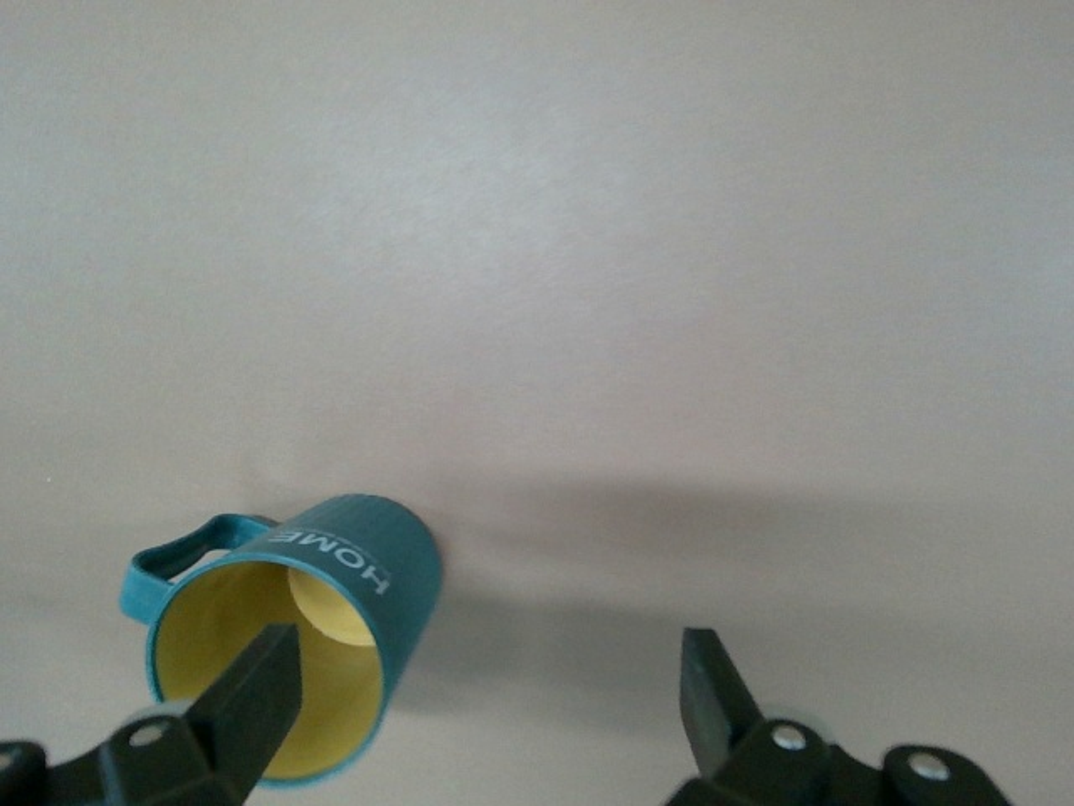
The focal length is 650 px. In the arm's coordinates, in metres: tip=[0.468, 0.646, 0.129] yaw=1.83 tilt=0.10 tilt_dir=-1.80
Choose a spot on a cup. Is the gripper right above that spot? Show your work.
Cup: at (348, 571)
Spot straight below the gripper: (541, 514)
Gap right in the image ≈ -0.059 m
Gap up in the image ≈ 0.000 m
Image right, in the arm's axes = (cos(yaw), sin(yaw)) = (cos(1.83), sin(1.83)) = (-0.256, 0.967)
Image up, in the arm's axes = (-sin(yaw), cos(yaw)) = (-0.967, -0.256)
Move = gap right × image right + gap up × image up = -0.059 × (-0.256, 0.967) + 0.000 × (-0.967, -0.256) = (0.015, -0.057) m
Target = tip + move = (0.468, 0.646) + (0.015, -0.057) = (0.483, 0.589) m
Distance to move = √(0.015² + (-0.057)²) = 0.059 m
Lined up (within 0.02 m)? 0.059 ≥ 0.02, so no
